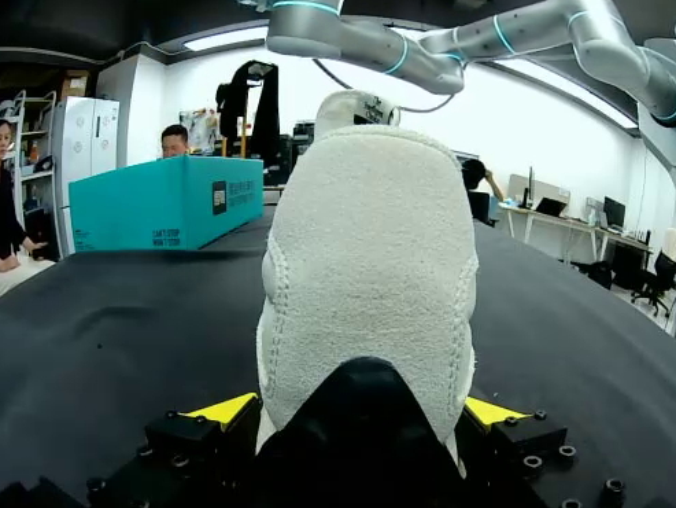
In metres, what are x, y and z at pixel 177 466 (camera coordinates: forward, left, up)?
(0.046, 0.039, -0.047)

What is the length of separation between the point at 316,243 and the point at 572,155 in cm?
433.3

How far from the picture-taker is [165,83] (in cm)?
284.8

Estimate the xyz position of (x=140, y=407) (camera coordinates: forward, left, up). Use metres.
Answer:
(0.113, 0.109, -0.077)

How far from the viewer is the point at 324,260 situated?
0.07 m

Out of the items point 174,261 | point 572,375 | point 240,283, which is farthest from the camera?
point 174,261

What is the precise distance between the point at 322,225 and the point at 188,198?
36.8 centimetres

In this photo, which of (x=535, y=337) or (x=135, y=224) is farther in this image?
(x=135, y=224)

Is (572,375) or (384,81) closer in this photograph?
(572,375)

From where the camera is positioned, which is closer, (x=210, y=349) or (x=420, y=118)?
(x=210, y=349)

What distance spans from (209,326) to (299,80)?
3.34 meters

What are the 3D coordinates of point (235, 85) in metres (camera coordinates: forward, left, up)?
(2.036, 0.874, 1.431)

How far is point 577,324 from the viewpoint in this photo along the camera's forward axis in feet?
0.69

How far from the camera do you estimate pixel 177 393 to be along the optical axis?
0.425ft

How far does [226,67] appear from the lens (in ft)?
9.28

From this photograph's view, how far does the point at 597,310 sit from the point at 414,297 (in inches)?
13.64

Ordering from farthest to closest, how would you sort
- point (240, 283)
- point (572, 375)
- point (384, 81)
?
point (384, 81) → point (240, 283) → point (572, 375)

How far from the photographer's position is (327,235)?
69mm

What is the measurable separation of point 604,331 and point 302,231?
317mm

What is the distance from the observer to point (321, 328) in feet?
0.22

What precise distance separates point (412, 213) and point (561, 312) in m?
0.29

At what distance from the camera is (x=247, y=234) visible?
0.51m

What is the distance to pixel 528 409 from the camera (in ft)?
0.39
